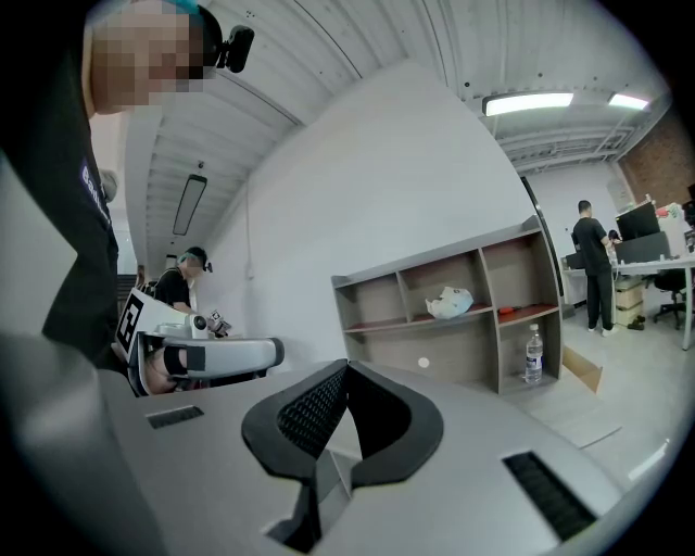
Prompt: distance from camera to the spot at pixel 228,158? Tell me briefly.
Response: 50.3 inches or so.

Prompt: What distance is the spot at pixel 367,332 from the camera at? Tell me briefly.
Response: 32.5 inches, roughly.

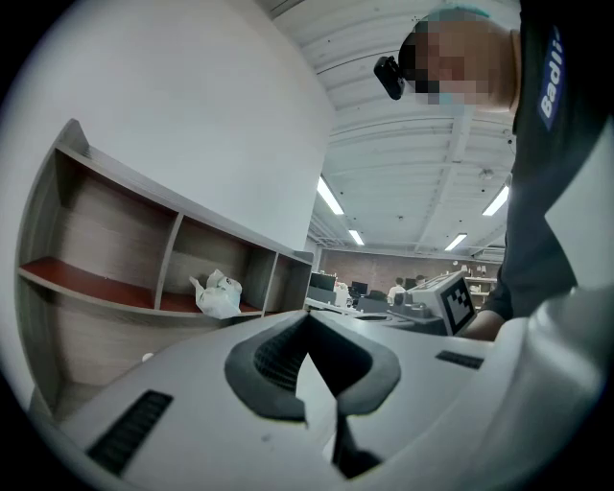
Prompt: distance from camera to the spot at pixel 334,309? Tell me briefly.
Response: 96.0 inches or so.

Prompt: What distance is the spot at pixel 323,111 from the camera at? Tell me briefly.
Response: 40.3 inches, roughly.

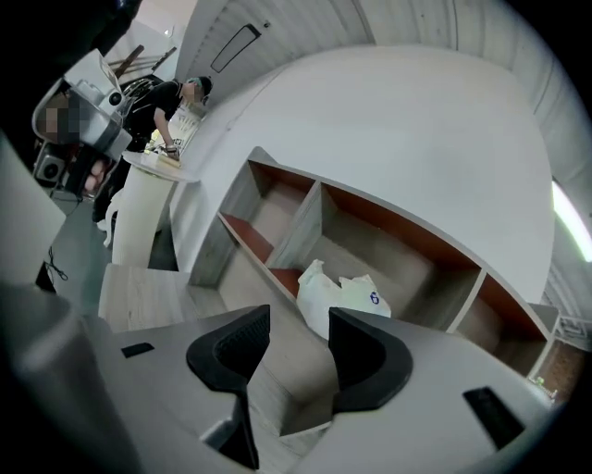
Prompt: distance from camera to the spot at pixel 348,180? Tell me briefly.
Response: 14.6 inches or so.

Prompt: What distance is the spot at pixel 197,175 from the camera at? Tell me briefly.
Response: 44.5 inches, roughly.

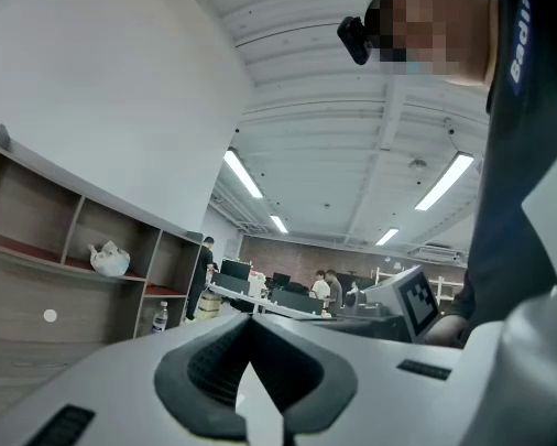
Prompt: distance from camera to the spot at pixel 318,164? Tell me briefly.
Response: 104.5 inches or so.

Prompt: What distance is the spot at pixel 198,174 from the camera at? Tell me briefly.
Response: 35.3 inches, roughly.

